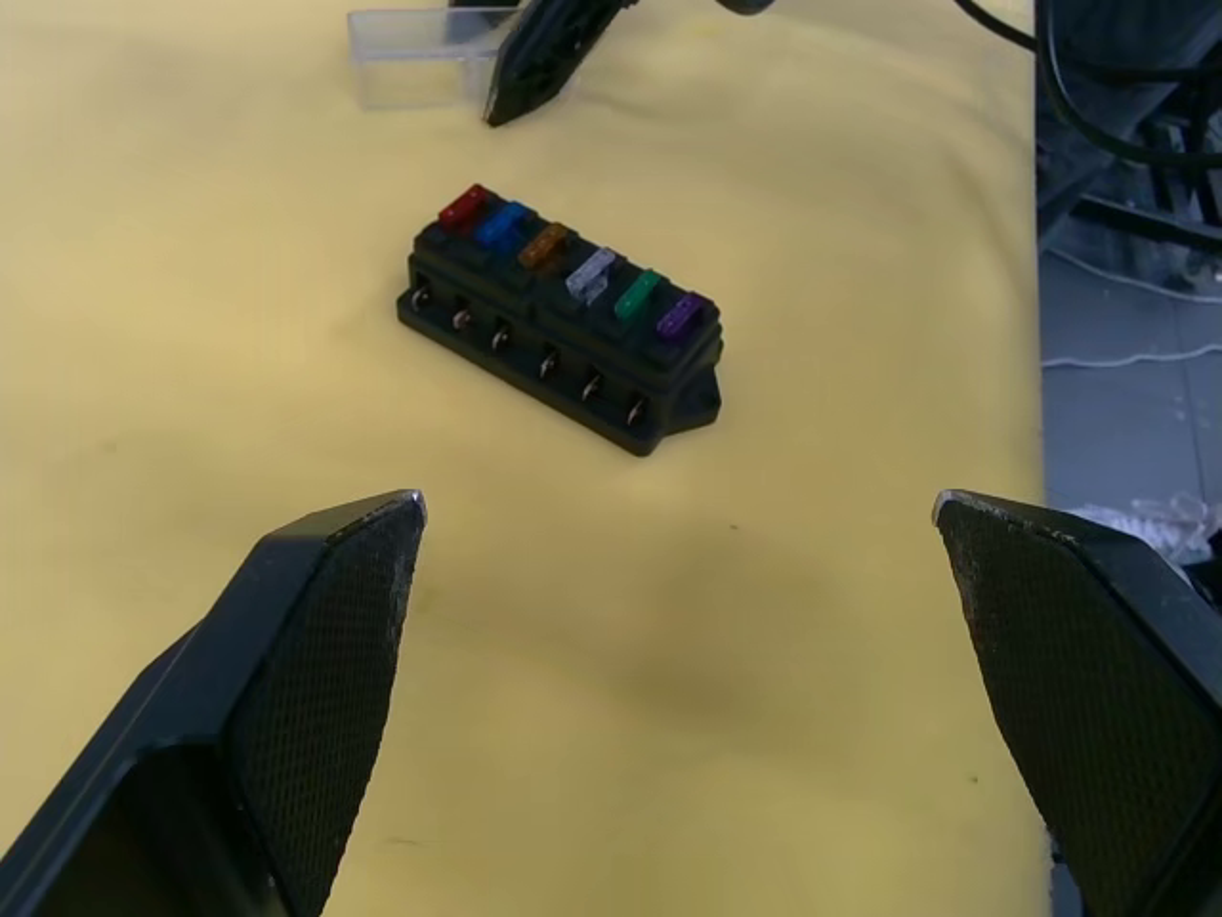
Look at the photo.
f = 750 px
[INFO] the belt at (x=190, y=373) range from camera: belt not found
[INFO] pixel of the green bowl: not in the image
[INFO] width of the black fuse box: 5 cm
[INFO] pixel of the small fuses: (x=545, y=243)
